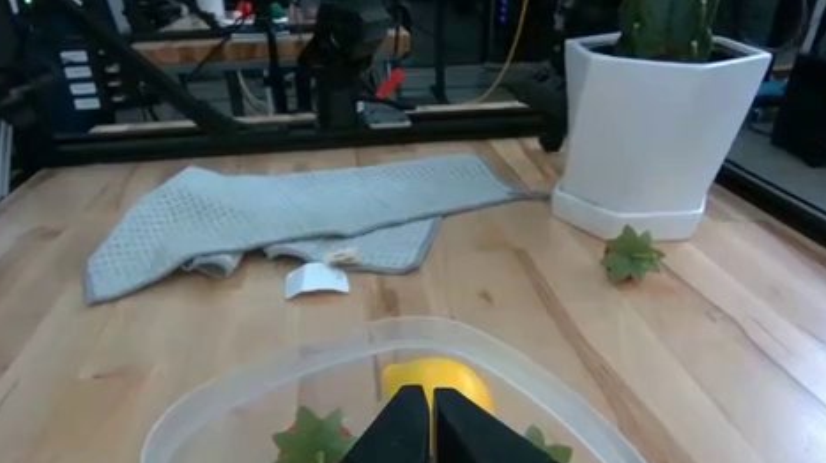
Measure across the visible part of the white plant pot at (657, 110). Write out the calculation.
Physical size ~ 11.8 cm
Edges: (567, 129), (729, 144)
Size in the image = sqrt((729 - 567)**2 + (144 - 129)**2) = 163 px
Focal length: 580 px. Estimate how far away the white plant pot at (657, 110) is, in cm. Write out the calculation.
Distance from the camera = focal length * physical size / size in the image = 580 * 11.8 / 163 = 42.0 cm
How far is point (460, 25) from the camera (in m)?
4.453
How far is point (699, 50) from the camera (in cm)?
41.3
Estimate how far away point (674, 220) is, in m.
0.455
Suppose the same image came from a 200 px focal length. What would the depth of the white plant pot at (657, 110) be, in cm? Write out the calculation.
Distance from the camera = focal length * physical size / size in the image = 200 * 11.8 / 163 = 14.5 cm
